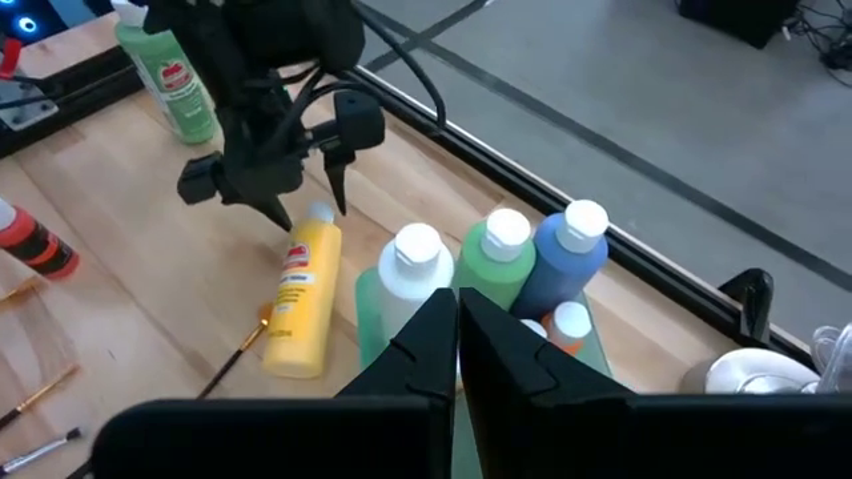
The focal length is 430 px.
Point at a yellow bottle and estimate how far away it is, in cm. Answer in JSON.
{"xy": [300, 323], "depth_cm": 34.5}
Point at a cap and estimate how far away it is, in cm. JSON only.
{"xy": [581, 232], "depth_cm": 26.8}
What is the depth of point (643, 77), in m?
1.999
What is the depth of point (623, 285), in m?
0.434
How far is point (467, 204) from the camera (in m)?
0.481
